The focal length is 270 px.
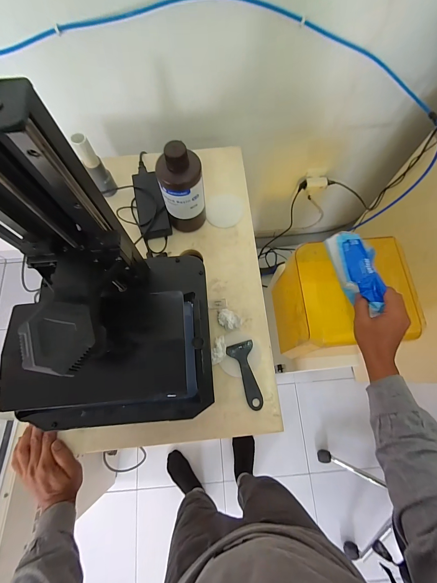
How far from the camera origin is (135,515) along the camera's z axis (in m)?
1.15

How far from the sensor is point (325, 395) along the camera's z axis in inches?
49.13

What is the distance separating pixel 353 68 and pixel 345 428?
4.298 ft

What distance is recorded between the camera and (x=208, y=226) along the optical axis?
642mm

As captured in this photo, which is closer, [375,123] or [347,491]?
[375,123]

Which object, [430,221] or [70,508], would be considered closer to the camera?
[70,508]

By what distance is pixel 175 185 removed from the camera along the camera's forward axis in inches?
19.94

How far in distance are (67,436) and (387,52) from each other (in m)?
1.13

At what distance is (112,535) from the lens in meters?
1.06

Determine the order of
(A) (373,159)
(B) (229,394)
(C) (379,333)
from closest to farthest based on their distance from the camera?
(C) (379,333)
(B) (229,394)
(A) (373,159)

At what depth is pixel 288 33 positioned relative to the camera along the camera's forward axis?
2.275 ft

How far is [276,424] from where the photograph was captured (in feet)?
1.70

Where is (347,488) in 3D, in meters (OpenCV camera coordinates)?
(0.550, 0.839, 1.144)

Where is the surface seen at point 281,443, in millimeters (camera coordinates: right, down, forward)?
(289, 704, 1242)

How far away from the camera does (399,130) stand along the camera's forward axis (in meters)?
0.92

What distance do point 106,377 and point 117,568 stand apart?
1.16 m

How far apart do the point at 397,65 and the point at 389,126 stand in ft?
0.74

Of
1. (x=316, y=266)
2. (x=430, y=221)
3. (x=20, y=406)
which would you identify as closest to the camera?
(x=20, y=406)

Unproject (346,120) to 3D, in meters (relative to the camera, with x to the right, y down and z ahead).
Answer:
(0.418, -0.558, 0.878)

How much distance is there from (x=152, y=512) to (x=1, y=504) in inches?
29.96

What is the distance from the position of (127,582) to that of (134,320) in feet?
4.12

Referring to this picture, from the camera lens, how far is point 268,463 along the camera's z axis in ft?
3.99

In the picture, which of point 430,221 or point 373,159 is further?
point 373,159
